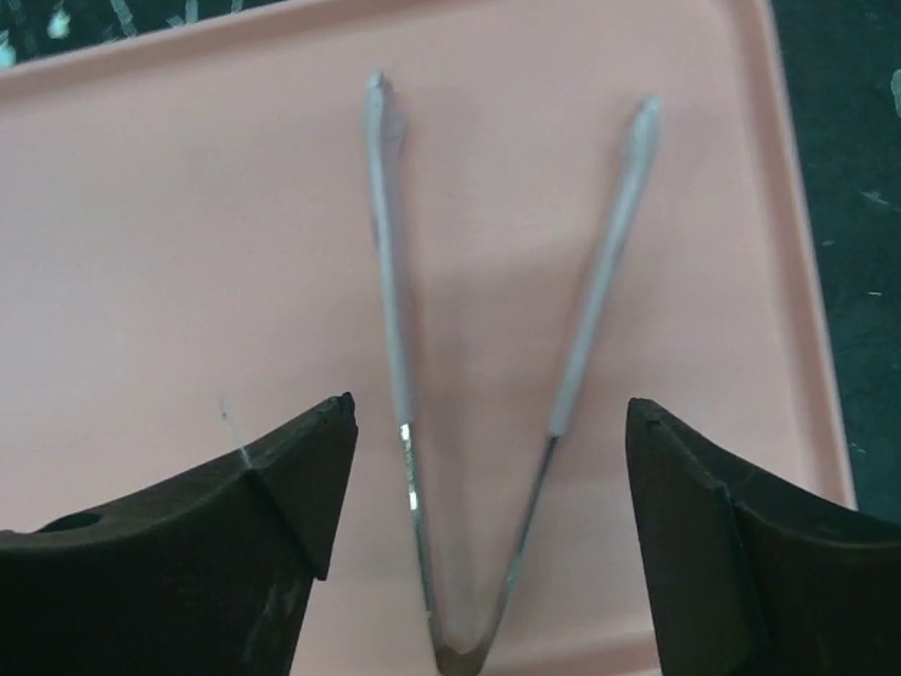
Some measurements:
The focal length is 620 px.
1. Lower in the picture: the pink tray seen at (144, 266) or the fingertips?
In the picture, the fingertips appear lower than the pink tray seen at (144, 266).
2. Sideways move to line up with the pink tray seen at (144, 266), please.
4.3 in left, approximately.
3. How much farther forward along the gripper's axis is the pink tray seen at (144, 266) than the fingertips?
About 2.4 in, forward only.
